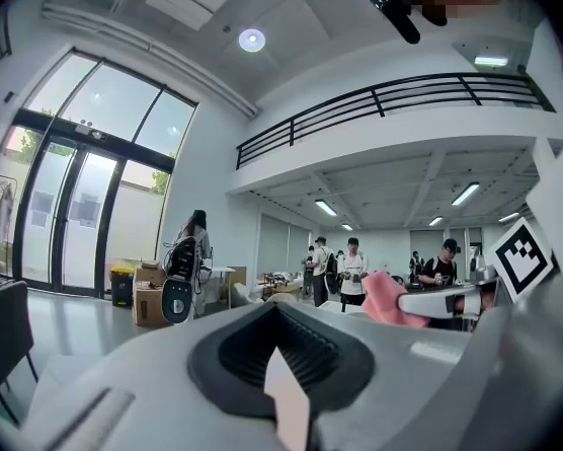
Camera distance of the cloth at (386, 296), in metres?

~0.183 metres

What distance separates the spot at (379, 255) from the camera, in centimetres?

~517.7 centimetres

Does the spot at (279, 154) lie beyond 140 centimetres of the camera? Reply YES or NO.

YES

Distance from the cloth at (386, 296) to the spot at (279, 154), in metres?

~2.531 metres

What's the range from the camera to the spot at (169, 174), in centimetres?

~241.2 centimetres

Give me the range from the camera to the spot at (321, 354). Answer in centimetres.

~6.9 centimetres

